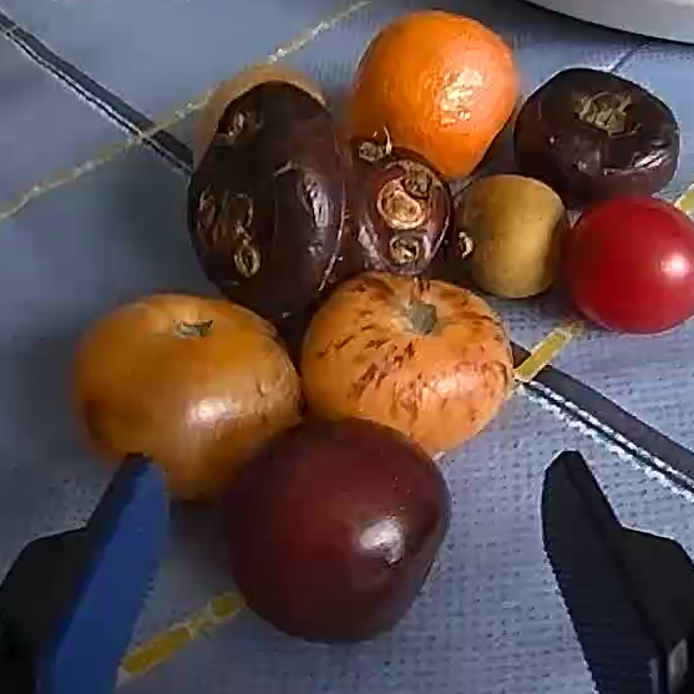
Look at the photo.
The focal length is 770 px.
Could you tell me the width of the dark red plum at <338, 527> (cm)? roughly 3.5 cm
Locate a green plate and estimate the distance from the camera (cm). I don't see any green plate in this image.
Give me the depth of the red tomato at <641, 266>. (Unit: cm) roughly 15.3 cm
